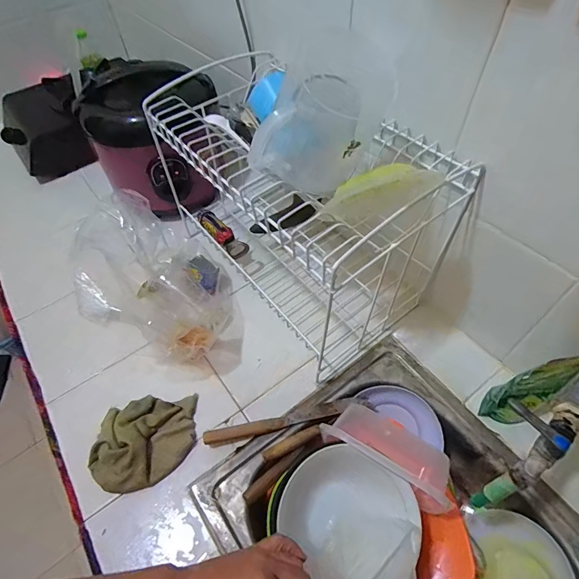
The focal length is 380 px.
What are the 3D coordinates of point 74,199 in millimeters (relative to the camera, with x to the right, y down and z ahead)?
(-618, -259, 1078)

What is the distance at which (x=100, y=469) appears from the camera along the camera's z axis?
0.530 meters

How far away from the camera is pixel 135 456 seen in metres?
0.528

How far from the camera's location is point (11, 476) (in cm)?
131.8

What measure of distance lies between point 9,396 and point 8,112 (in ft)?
3.447

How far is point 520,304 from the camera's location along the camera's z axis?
52.7 cm

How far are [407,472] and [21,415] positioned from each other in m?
1.534

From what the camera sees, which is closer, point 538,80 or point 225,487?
point 538,80

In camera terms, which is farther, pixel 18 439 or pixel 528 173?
pixel 18 439

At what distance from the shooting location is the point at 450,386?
60.0cm

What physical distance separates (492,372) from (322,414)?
11.20 inches

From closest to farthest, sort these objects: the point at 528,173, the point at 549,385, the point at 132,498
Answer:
the point at 528,173
the point at 549,385
the point at 132,498

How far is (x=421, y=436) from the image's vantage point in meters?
0.579

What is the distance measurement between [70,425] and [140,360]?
0.488ft

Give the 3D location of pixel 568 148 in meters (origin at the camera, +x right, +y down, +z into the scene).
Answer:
(0.282, -0.143, 0.380)

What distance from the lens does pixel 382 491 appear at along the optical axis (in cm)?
49.6

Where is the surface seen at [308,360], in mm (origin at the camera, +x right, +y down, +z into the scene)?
(32, 119, 633)

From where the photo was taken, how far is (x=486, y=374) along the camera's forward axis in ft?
1.987

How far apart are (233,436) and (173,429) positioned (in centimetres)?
9.2

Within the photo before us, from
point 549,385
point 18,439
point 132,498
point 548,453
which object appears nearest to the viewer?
point 548,453

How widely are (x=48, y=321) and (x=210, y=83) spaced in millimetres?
558

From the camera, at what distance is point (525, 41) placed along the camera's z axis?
0.353 metres

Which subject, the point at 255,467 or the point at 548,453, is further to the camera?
the point at 255,467
